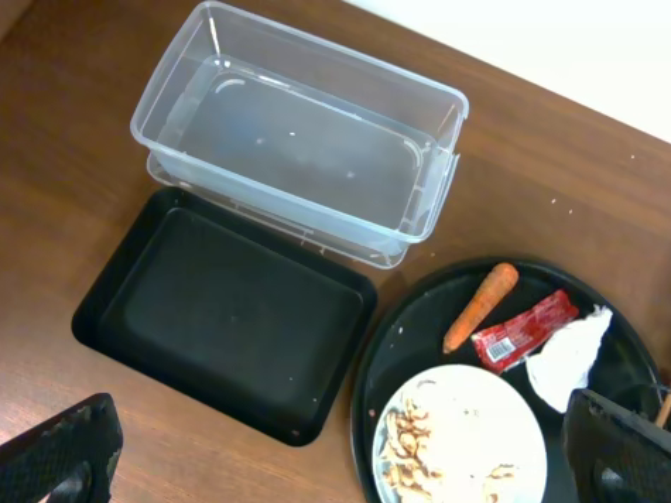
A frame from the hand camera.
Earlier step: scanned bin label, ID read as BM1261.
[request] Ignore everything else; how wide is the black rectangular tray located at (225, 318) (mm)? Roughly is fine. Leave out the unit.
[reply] 198
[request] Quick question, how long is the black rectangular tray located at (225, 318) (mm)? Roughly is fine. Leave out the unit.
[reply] 280
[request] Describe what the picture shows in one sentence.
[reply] A wrist camera view of a wooden table with an empty clear bin, an empty black rectangular tray, and a round black tray holding a carrot, a red wrapper, a crumpled white tissue and a white plate with food bits.
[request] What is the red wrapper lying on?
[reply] It is on the round black tray, between the carrot and the crumpled white tissue.
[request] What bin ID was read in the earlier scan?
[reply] Bin ID BM1261
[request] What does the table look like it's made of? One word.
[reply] Wood
